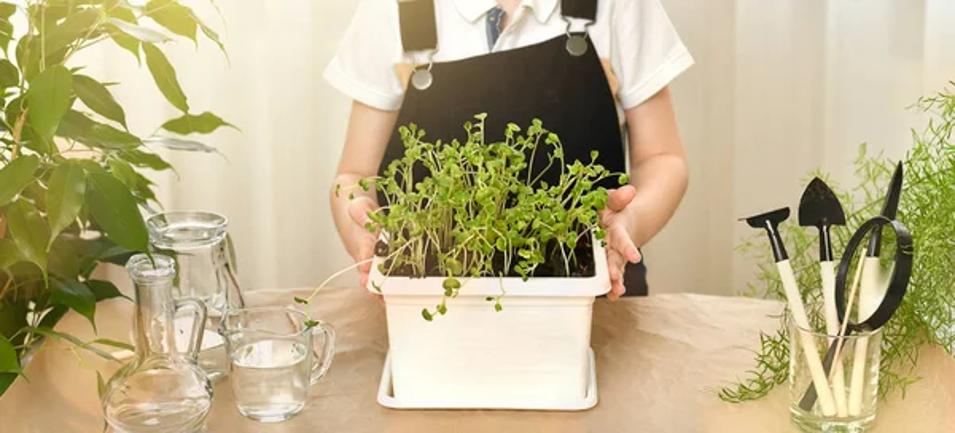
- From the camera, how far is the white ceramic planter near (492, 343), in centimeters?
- Depth: 141.4cm.
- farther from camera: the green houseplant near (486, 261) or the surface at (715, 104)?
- The surface at (715, 104), by depth.
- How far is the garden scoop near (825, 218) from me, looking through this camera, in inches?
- That's 56.9in.
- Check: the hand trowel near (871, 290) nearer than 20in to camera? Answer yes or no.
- no
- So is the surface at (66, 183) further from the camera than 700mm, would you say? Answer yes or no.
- yes
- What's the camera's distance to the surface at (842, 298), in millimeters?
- Estimated at 1408mm.
